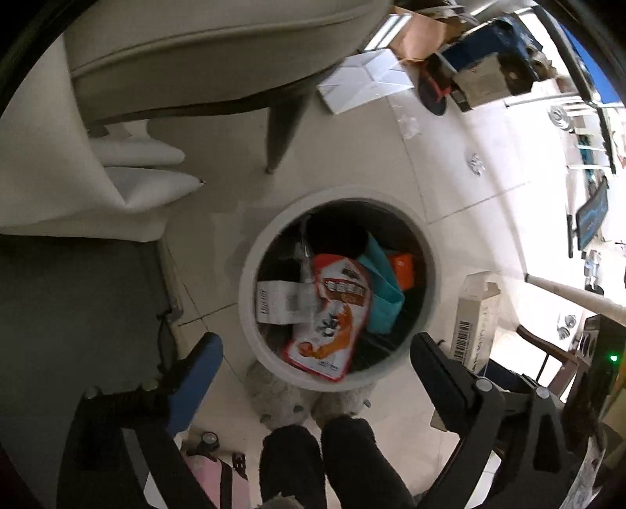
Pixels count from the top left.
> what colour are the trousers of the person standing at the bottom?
black or very dark
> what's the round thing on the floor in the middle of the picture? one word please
bin
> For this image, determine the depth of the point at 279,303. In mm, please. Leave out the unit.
245
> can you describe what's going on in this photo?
it's a view looking down at a tiled floor in a cluttered room, with a round bin holding some packets and wrappers. someone in dark trousers and fuzzy slippers is standing right by it. there's a padded seat at the top left and a jumble of boxes and other stuff on the right.
